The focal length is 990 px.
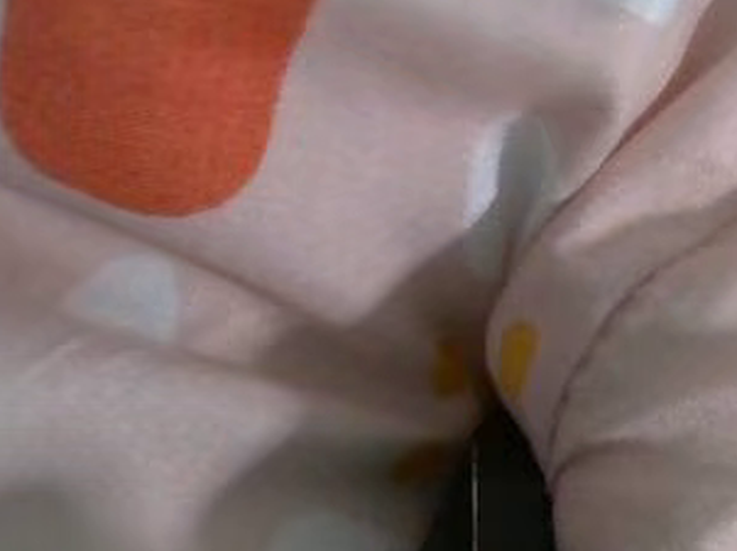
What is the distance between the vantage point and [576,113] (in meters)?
0.087

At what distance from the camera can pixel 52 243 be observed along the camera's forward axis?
0.086 meters

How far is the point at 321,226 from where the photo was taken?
86 millimetres

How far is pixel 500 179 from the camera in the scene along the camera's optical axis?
0.289ft

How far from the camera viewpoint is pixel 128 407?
0.083 metres

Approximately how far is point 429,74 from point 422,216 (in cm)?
1.2

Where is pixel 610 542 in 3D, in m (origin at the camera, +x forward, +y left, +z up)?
(0.070, -0.017, -0.019)

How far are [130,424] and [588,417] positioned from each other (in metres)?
0.037

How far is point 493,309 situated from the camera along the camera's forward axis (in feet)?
0.297

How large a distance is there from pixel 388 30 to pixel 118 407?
0.038 metres

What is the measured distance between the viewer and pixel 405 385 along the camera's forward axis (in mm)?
95

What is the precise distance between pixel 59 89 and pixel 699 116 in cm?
5.5

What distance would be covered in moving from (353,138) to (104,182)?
0.068ft

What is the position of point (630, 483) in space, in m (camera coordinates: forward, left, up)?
(0.072, -0.020, -0.016)

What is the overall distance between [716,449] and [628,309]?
1.5 cm

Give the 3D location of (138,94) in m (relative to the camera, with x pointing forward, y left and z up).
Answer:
(0.080, 0.018, 0.014)

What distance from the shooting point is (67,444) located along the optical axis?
8.2 centimetres

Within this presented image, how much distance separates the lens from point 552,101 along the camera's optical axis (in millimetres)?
86
